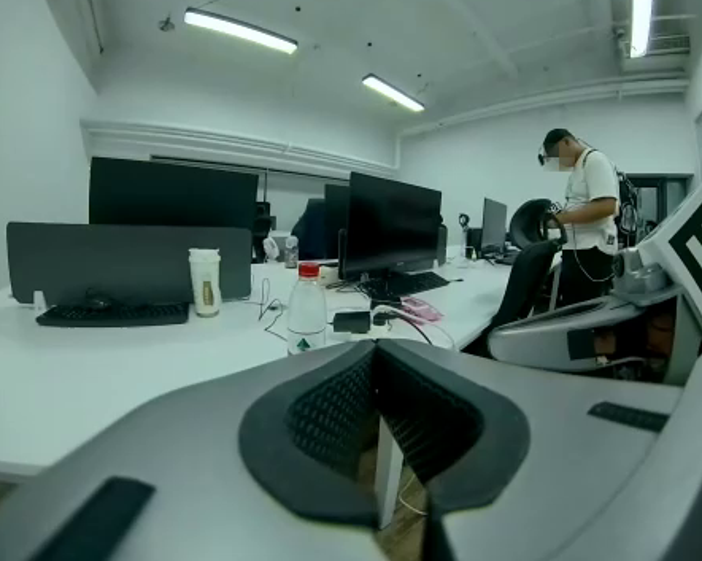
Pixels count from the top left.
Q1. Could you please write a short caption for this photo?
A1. A gripper faces a white office desk with monitors and bottles.

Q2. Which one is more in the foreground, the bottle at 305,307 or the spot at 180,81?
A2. the bottle at 305,307

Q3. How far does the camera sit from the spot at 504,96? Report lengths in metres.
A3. approximately 2.61 m

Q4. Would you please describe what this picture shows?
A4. The picture shows a bright office with white desks holding black monitors, keyboards, bottles and cables, a dark-padded gripper in the foreground, and a person in a white shirt and dark cap standing on the right.

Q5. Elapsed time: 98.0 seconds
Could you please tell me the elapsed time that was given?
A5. 98.0 seconds

